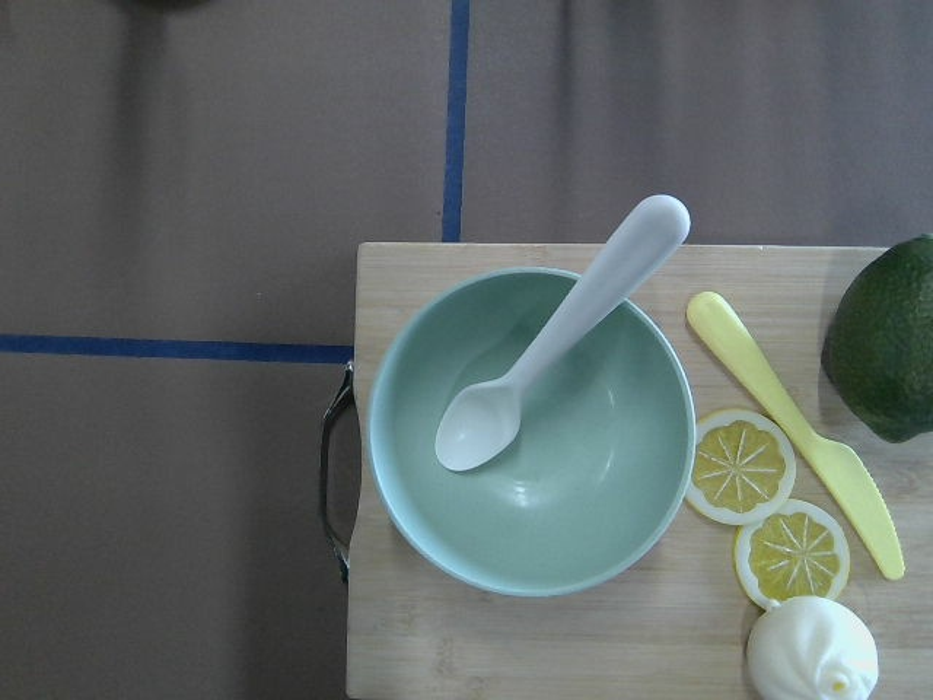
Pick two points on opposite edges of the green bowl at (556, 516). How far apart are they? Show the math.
Real size ≈ 13.6 cm
Edge pixels: (530, 269), (530, 595)
Size in pixels = 595 - 269 = 326 px
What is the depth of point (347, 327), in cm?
37.2
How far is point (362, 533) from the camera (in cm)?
35.2
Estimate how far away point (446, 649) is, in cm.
35.0
